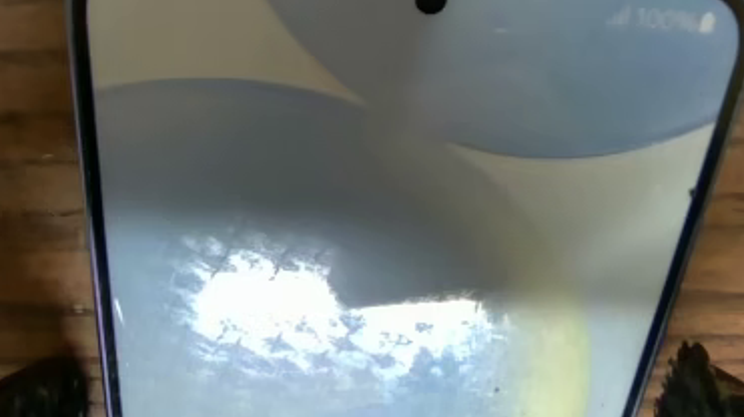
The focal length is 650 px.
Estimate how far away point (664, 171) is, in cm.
8.4
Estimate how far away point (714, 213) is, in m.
0.09
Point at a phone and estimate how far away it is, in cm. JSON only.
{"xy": [404, 127], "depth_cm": 7.9}
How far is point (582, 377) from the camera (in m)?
0.10
